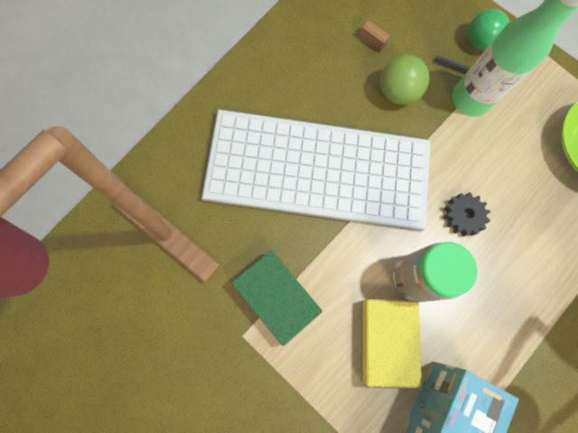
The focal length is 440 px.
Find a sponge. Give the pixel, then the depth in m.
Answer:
(390, 344), 0.529 m

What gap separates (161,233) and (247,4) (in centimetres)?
122.4

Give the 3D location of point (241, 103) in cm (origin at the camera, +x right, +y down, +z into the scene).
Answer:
(-6.8, -16.2, 62.6)

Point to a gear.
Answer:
(473,212)

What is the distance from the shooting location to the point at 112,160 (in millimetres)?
1339

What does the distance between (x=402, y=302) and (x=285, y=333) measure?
0.489 feet

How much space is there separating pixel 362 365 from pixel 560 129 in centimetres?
45.1

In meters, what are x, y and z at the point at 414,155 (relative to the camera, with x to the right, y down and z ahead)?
(0.174, -0.084, 0.603)

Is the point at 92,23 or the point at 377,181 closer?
the point at 377,181

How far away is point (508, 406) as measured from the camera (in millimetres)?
460

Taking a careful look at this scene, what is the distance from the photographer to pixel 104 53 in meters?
1.42

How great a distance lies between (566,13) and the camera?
0.45 metres

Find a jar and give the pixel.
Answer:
(435, 272)

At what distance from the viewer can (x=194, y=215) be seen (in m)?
0.58

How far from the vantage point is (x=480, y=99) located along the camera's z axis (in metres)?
0.59

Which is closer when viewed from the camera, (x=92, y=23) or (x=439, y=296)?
(x=439, y=296)

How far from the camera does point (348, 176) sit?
1.937 feet

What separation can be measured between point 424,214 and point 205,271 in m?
0.30

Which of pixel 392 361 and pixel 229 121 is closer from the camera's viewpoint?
pixel 392 361

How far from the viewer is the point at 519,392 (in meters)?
0.56
